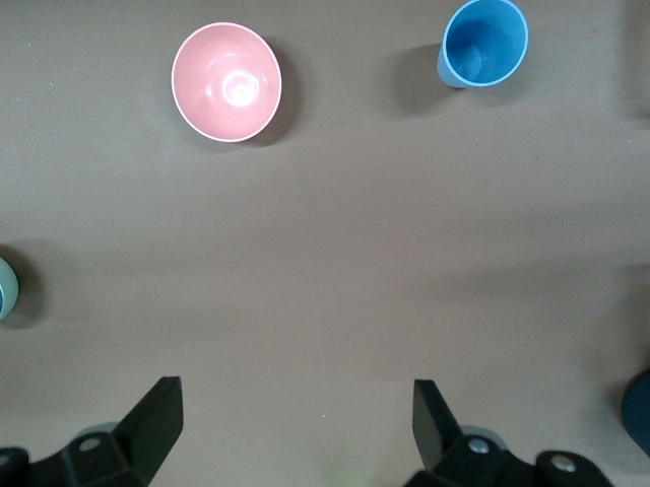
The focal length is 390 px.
Question: Width of the pink bowl @ (226, 80) please. No need to be exact. Spell it out.
Answer: Thirteen centimetres.

Question: For this image, determine the depth of the blue cup @ (483, 46). No need to be exact. Spell it out.
Answer: Forty-seven centimetres.

Question: How long would a straight line from the pink bowl @ (226, 80) to the blue cup @ (483, 46) be? No need to be exact. Spell it out.
Answer: Thirty-two centimetres.

